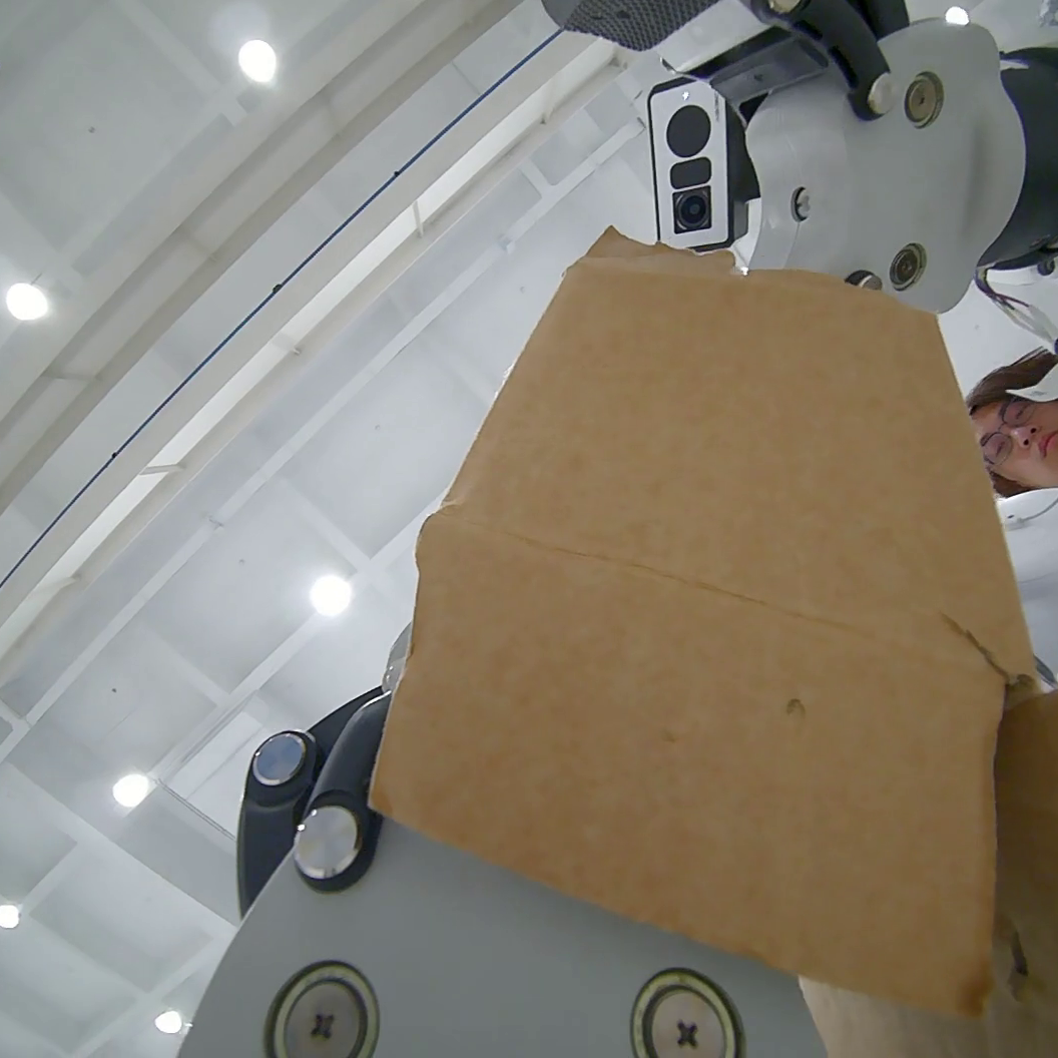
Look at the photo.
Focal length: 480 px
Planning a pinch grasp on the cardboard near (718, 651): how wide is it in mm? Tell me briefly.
It measures about 80 mm.
